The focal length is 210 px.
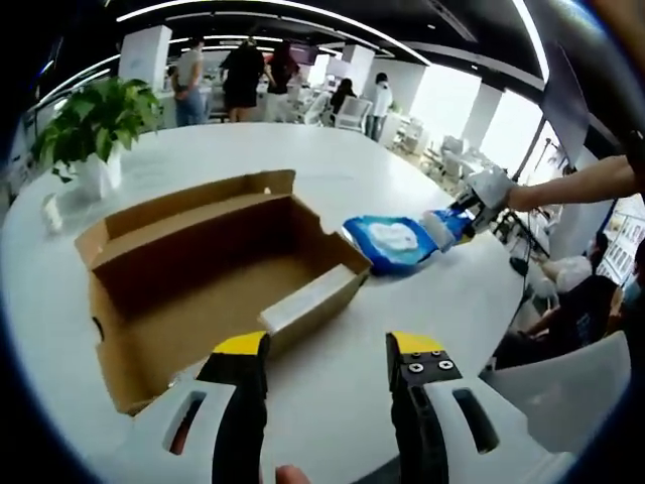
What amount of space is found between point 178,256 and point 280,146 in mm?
571

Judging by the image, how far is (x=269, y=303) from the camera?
0.833 feet

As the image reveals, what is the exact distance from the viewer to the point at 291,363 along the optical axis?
20.7 centimetres

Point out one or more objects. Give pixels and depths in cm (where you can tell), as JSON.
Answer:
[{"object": "potted plant", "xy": [91, 126]}, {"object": "wet-wipe pack", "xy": [393, 242], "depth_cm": 35.5}, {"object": "shoe box", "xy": [202, 272], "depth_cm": 24.8}]

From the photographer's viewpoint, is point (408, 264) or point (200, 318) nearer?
point (200, 318)

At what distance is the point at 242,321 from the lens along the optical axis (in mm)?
225

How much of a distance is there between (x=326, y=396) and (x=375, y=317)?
0.131 meters

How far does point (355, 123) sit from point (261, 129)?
7.703 ft

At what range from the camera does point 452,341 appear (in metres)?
0.267

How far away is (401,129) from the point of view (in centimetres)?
399.6

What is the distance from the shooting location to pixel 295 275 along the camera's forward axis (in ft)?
0.975

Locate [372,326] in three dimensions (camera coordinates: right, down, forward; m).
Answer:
(0.057, 0.116, 0.268)

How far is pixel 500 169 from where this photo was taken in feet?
0.898

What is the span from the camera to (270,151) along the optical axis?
61.4 cm

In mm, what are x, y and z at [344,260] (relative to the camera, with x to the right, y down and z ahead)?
(17, 25, 256)

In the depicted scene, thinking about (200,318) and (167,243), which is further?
(200,318)

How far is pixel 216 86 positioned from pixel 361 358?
318.3 centimetres

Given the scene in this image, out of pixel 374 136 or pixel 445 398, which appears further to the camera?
pixel 374 136
